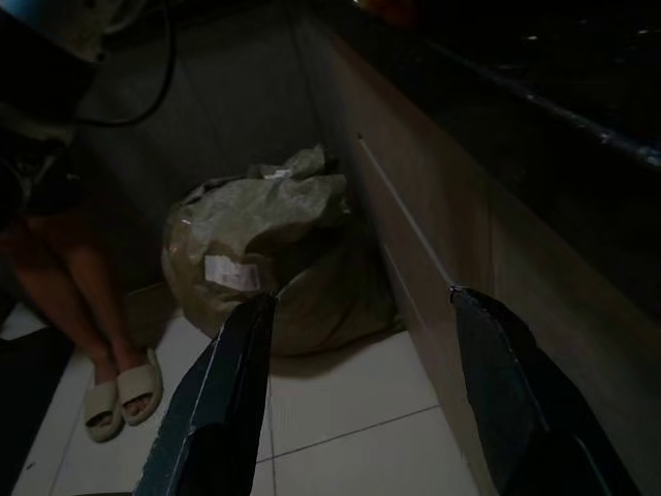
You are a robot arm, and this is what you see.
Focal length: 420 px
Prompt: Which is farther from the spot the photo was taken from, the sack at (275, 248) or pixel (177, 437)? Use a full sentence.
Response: Comparing how far the sack at (275, 248) and pixel (177, 437) are from the camera, the farther is the sack at (275, 248).

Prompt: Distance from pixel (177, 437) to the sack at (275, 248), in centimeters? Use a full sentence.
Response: The segment joining the sack at (275, 248) and pixel (177, 437) has a length of 83.3 cm.

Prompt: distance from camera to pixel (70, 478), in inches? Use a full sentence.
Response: Measured from the camera, pixel (70, 478) is 40.5 in away.

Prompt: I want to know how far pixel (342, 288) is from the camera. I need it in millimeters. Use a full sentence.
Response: Relative to the camera, pixel (342, 288) sits at a depth of 998 mm.

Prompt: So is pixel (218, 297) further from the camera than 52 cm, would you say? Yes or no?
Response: Yes

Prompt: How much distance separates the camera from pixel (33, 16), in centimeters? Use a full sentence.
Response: From where the picture was taken, pixel (33, 16) is about 19.2 cm away.

